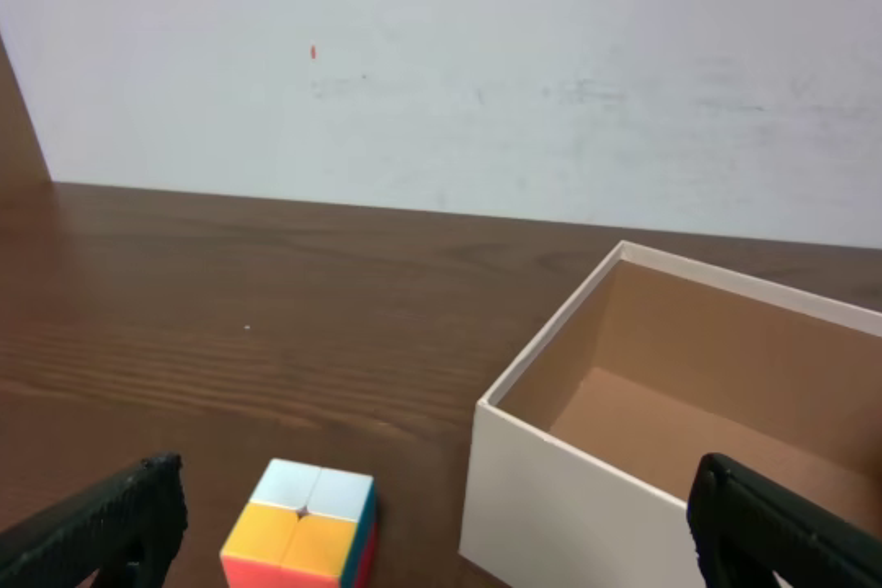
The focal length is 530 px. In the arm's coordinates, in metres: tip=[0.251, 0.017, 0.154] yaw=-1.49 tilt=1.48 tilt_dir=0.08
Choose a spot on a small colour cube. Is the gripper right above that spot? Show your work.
Small colour cube: at (301, 541)
Spot straight below the gripper: below the picture
Offset right in the picture ≈ -0.045 m
Offset up in the picture ≈ 0.064 m
Picture right, in the arm's axes = (cos(yaw), sin(yaw)) = (cos(-1.49), sin(-1.49)) = (0.081, -0.997)
Picture up, in the arm's axes = (-sin(yaw), cos(yaw)) = (0.997, 0.081)
Move = offset right · picture right + offset up · picture up = -0.045 · (0.081, -0.997) + 0.064 · (0.997, 0.081) = (0.060, 0.050) m
New position = tip + move = (0.251, 0.017) + (0.060, 0.050) = (0.311, 0.067) m
Length of the move = √(0.060² + 0.050²) = 0.078 m
Lined up (within 0.02 m)? 0.078 ≥ 0.02, so no
